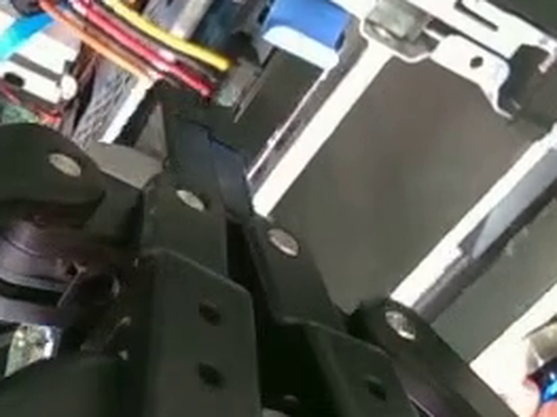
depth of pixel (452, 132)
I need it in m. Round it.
0.26
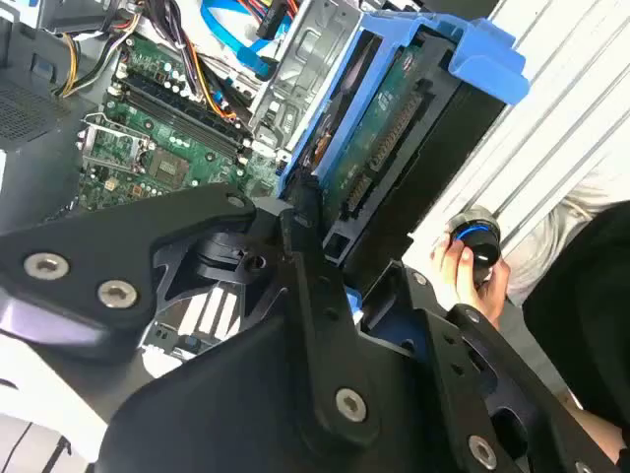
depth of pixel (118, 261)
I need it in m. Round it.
0.07
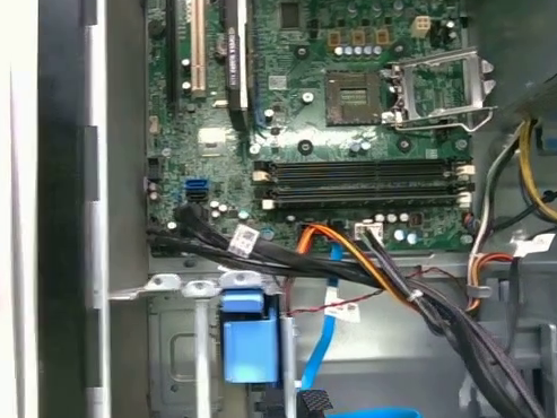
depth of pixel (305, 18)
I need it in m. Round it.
0.37
